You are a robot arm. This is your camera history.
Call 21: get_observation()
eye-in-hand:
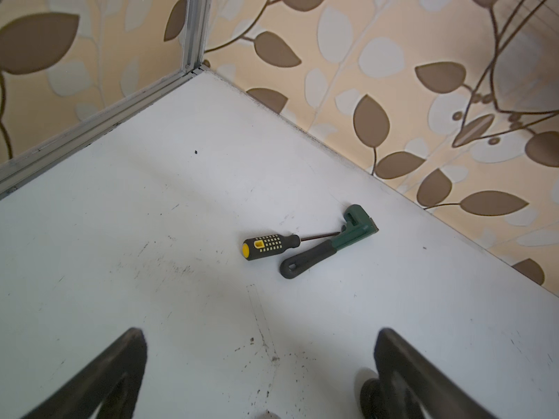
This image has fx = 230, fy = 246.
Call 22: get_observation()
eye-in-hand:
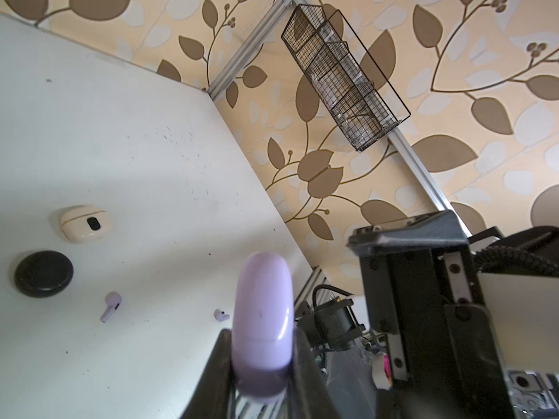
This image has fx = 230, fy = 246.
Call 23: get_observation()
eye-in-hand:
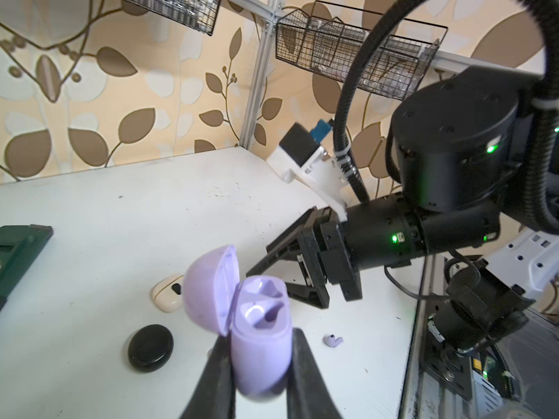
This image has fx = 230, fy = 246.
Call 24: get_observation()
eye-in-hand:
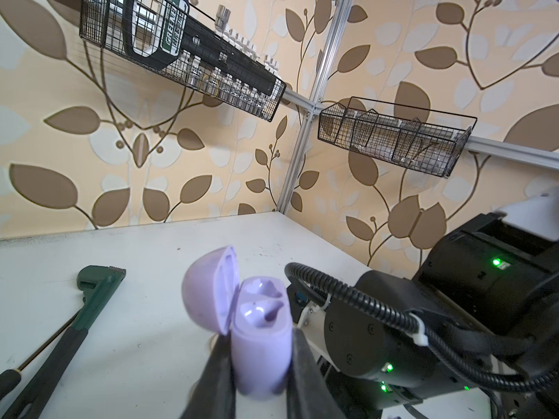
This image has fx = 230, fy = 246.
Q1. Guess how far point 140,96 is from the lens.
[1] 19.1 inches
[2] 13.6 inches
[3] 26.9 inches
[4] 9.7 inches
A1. [1]

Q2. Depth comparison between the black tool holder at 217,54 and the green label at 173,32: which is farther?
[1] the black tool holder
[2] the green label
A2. [1]

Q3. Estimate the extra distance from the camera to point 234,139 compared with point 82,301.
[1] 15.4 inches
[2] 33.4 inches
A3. [1]

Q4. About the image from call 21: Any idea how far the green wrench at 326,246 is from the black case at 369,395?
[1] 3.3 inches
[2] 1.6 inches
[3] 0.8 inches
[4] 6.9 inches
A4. [4]

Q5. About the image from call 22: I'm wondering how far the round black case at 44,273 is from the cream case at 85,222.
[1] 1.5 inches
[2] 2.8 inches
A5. [2]

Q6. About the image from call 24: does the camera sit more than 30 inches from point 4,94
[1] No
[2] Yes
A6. [1]

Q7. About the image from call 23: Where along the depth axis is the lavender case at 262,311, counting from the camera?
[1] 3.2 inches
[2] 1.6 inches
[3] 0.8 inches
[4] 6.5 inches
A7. [1]

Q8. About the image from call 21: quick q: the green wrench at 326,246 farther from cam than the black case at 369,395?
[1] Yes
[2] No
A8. [1]

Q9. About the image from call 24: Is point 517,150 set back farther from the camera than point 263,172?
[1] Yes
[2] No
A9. [2]

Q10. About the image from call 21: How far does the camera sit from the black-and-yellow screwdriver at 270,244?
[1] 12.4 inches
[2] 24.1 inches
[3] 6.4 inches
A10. [1]

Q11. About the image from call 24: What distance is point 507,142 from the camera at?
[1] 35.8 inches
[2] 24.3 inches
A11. [2]

